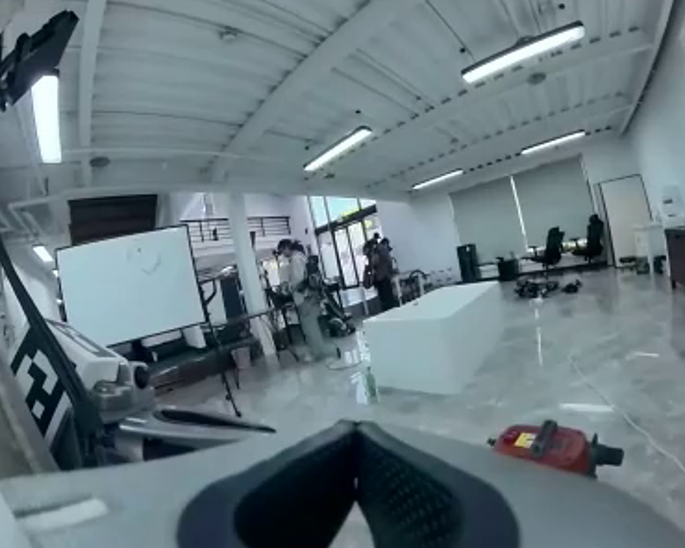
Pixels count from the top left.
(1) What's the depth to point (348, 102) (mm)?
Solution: About 3049 mm
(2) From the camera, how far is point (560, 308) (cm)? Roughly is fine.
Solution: About 302 cm
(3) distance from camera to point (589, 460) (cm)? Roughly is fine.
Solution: About 48 cm
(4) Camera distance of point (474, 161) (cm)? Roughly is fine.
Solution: About 507 cm
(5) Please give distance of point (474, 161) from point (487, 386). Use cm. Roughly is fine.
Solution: About 480 cm
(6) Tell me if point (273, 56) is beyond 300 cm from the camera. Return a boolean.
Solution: False
